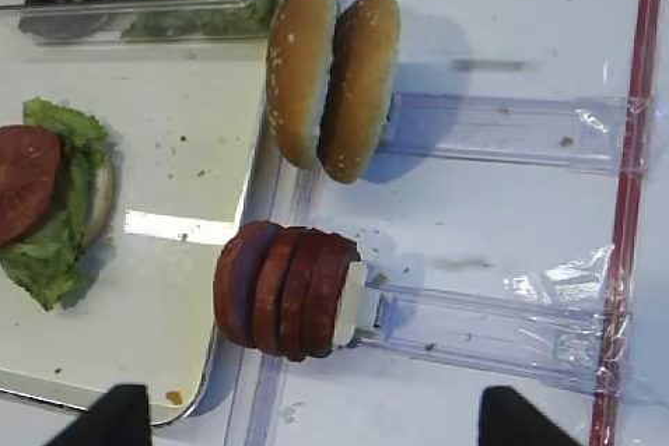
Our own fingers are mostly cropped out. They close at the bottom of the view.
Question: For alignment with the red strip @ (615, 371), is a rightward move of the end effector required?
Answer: yes

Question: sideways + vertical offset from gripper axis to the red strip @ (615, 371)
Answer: 0.142 m right and 0.098 m down

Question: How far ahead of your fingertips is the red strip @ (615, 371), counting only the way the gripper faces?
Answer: 0.180 m

